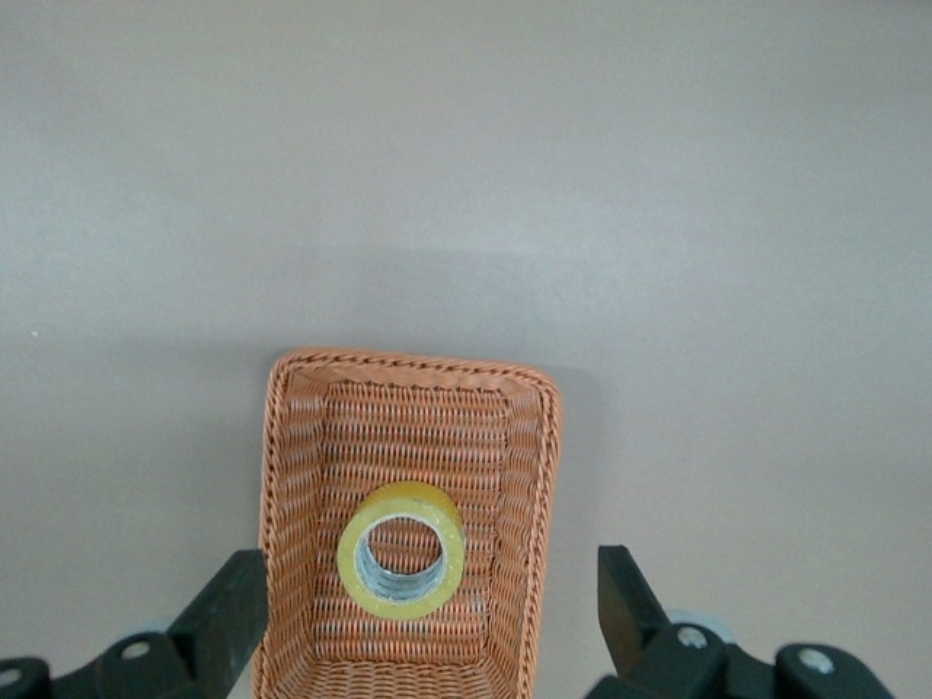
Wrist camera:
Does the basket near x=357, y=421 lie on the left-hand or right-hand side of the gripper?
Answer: Left
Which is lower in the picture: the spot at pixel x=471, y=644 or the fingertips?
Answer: The spot at pixel x=471, y=644
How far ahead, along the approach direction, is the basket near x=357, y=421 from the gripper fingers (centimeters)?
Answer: ~35.8 centimeters
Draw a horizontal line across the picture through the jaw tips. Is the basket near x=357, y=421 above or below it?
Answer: Above
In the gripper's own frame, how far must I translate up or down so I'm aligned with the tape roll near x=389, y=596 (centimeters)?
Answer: Down 19.1 centimeters
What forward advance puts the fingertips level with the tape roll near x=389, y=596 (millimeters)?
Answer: ~308 millimeters
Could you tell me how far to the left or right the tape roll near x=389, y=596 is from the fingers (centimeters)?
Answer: Left 5.6 centimeters
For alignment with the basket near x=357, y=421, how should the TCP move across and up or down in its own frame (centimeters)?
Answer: Left 9.0 centimeters, down 4.7 centimeters
